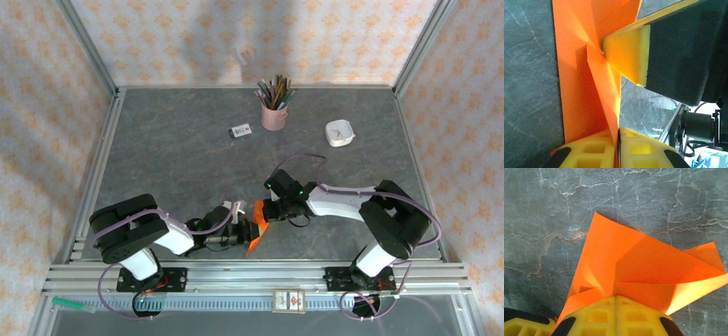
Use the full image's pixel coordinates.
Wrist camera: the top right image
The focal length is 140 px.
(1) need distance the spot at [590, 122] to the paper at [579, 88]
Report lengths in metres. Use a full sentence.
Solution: The spot at [590, 122] and the paper at [579, 88] are 0.024 metres apart.
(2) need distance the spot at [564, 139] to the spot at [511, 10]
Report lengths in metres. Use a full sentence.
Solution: The spot at [564, 139] and the spot at [511, 10] are 0.064 metres apart.
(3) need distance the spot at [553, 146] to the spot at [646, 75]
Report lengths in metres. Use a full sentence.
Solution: The spot at [553, 146] and the spot at [646, 75] are 0.061 metres apart.
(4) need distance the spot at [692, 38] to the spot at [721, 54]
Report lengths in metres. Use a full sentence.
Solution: The spot at [692, 38] and the spot at [721, 54] are 0.020 metres apart.
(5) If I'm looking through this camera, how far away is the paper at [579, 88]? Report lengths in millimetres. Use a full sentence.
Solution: The depth of the paper at [579, 88] is 80 millimetres.
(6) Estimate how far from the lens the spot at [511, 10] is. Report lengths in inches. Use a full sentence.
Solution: The spot at [511, 10] appears at a camera distance of 2.1 inches.
